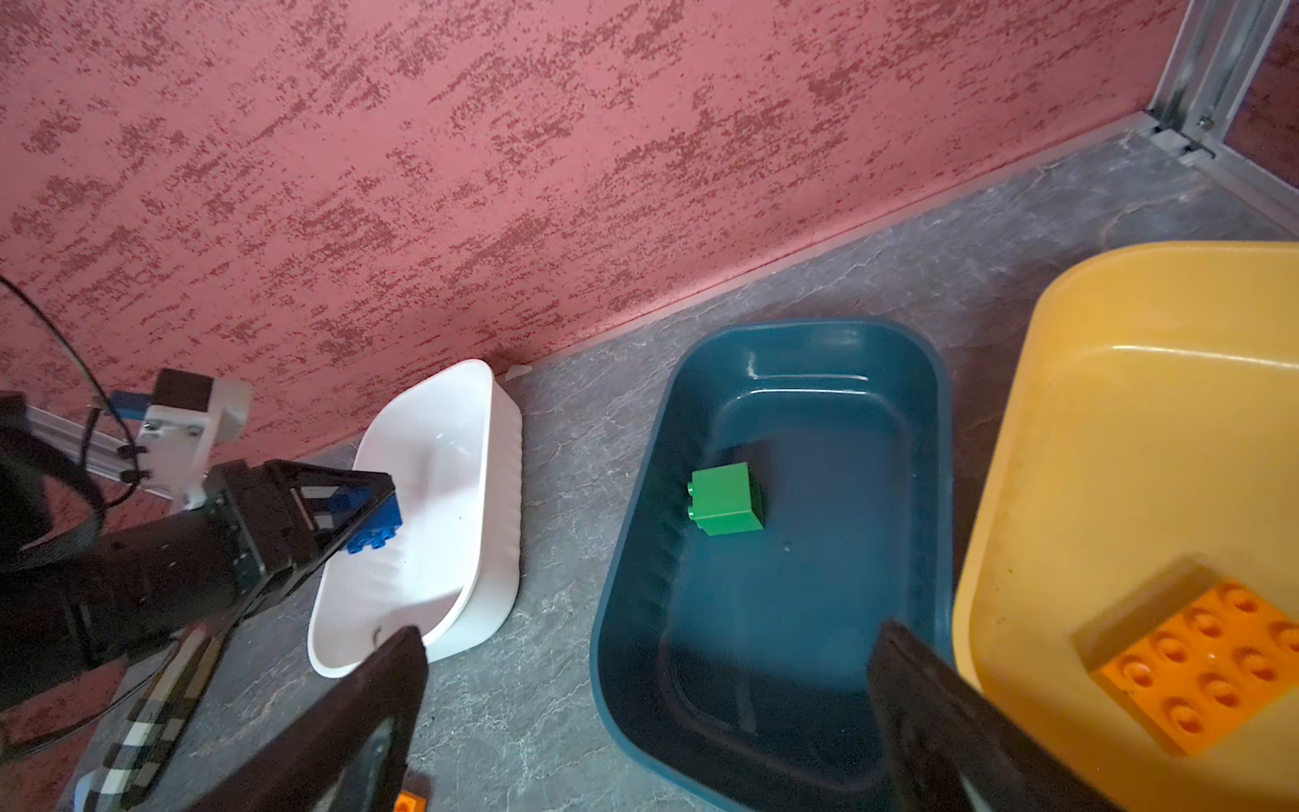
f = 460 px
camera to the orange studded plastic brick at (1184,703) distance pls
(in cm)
About 17.5 centimeters
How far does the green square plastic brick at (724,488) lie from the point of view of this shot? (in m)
About 0.294 meters
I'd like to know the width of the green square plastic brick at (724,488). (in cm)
About 4.5 centimeters
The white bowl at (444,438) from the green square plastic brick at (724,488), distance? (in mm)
About 337 millimeters
